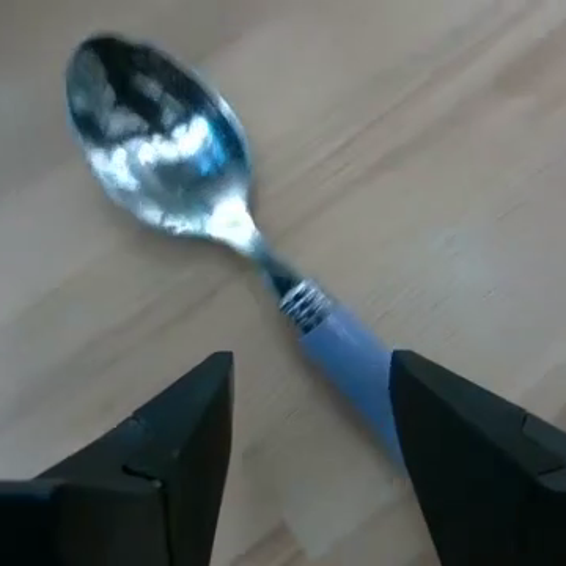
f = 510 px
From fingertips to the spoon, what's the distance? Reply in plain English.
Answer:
Approximately 7cm.
